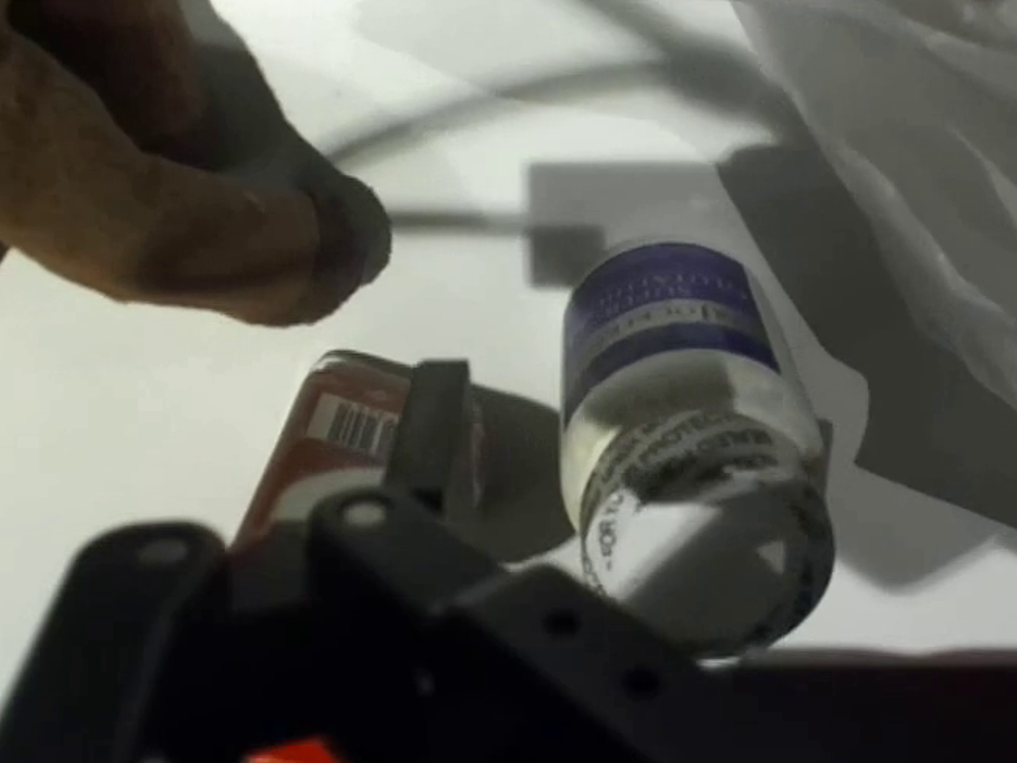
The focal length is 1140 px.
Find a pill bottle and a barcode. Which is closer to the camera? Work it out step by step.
Pill bottle: at (693, 456), depth ≈ 17.3 cm
Barcode: at (349, 425), depth ≈ 23.1 cm
Compare the depths: 17.3 < 23.1
Answer: pill bottle
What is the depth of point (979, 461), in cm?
27.3
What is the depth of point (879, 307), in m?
0.256
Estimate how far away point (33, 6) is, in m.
0.196
